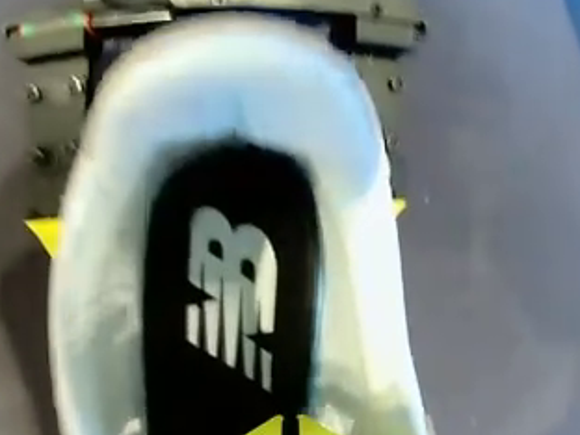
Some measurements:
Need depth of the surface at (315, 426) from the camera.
103 mm.
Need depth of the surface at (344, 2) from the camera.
100 mm.
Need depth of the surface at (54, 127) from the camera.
98 mm.
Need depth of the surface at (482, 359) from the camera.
188 mm.
